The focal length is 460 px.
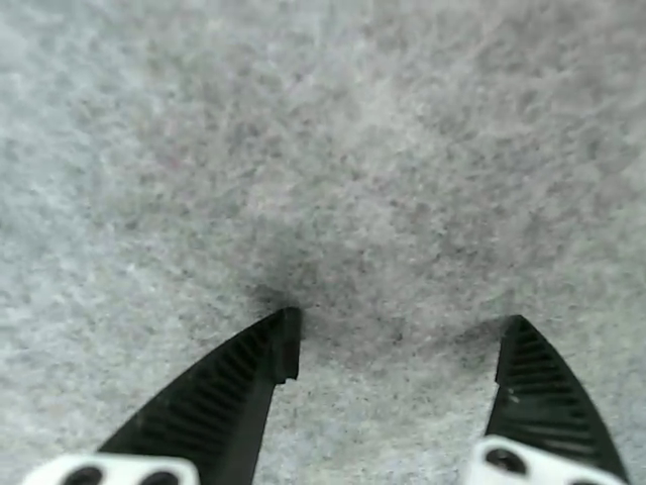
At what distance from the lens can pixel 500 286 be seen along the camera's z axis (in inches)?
4.87

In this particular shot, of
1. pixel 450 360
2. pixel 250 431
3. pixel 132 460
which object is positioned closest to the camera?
pixel 132 460

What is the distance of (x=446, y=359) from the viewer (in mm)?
142

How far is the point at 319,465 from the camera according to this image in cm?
18.0

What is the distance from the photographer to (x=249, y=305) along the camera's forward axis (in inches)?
5.04

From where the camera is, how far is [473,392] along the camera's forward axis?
15.2 cm

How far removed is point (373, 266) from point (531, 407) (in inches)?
1.89

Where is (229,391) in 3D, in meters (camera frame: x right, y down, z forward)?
(-0.017, 0.032, 0.096)

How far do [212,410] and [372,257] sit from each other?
0.053 meters

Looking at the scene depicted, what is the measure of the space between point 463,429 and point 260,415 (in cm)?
9.4

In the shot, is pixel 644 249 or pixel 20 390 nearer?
pixel 644 249

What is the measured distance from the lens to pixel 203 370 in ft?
0.321

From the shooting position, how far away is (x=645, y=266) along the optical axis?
119 millimetres

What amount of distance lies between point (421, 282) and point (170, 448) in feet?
0.239

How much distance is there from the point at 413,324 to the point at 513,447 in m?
0.060

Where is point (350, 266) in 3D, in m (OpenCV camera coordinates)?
(0.010, 0.007, 0.120)

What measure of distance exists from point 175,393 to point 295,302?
4.4 cm

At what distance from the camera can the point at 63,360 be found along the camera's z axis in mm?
139

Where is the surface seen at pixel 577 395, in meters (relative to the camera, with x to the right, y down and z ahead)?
(0.051, 0.030, 0.088)

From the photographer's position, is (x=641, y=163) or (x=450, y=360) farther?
(x=450, y=360)

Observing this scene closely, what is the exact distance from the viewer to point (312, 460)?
17.8 cm

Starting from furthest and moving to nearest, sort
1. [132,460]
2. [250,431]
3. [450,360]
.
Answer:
[450,360] > [250,431] > [132,460]

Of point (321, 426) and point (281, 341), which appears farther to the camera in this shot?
point (321, 426)
